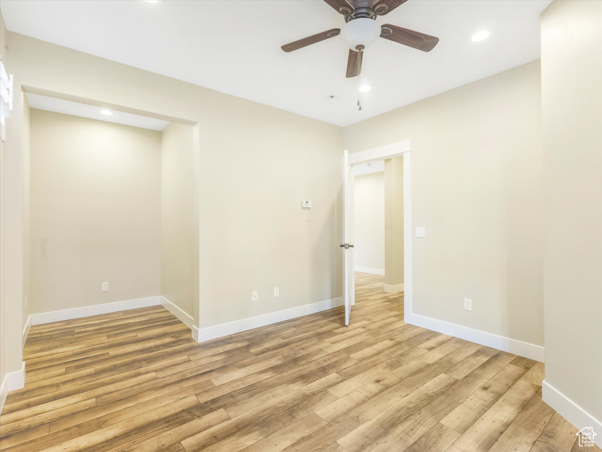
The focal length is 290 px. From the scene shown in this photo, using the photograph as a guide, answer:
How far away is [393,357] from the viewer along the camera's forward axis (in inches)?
106

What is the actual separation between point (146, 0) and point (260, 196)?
209 cm

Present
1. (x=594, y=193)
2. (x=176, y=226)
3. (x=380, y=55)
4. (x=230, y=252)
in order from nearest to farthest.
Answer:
(x=594, y=193) < (x=380, y=55) < (x=230, y=252) < (x=176, y=226)

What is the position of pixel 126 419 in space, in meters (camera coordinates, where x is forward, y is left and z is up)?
(1.83, 1.11, -1.24)

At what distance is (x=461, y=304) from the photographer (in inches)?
123

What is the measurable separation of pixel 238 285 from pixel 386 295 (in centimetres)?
285

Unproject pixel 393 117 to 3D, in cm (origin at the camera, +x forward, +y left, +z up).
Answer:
(374, -121, 141)

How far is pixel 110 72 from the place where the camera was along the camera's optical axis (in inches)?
101

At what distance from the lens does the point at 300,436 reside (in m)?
1.68

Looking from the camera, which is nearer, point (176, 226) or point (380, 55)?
point (380, 55)

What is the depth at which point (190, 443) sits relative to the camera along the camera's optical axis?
162 centimetres

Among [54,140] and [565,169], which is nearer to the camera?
[565,169]

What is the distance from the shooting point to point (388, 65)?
8.79 feet

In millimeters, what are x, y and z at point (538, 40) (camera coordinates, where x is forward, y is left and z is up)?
(2320, -1920, 1495)

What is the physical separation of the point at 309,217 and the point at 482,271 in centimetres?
215

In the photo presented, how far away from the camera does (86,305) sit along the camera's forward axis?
399 centimetres

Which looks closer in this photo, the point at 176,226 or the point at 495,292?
the point at 495,292

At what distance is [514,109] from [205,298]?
363 cm

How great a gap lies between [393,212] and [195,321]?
376 cm

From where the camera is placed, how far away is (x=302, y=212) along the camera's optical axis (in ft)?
13.1

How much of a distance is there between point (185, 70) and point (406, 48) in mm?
2028

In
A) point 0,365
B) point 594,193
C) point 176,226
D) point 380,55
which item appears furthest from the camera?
point 176,226

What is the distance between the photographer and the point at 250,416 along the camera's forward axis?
1865 mm
